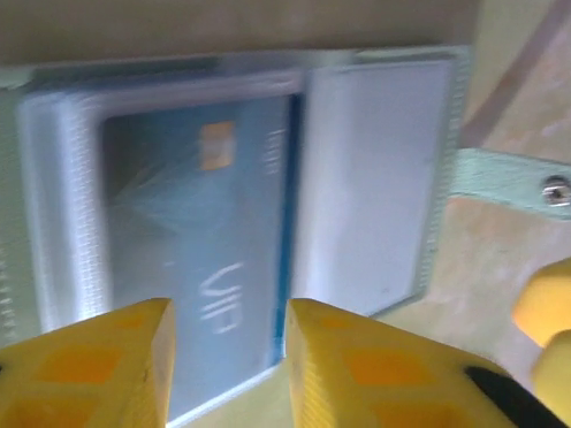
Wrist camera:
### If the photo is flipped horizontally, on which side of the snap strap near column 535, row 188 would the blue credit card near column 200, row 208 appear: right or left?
right

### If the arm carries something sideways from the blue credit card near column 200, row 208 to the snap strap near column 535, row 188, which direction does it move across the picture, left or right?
right

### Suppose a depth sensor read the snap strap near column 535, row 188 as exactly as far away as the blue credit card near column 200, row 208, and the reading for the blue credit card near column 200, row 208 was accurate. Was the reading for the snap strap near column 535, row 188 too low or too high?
too low

